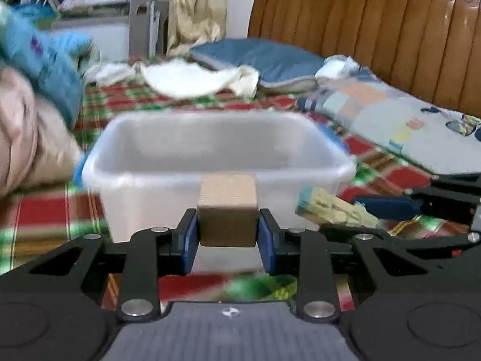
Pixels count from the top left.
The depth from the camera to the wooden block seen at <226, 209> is 0.13 m.
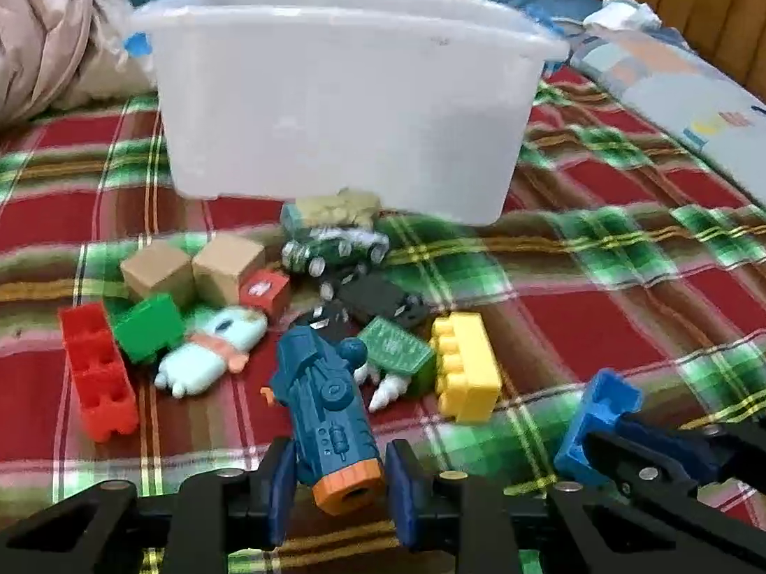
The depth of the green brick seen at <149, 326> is 0.22 m.
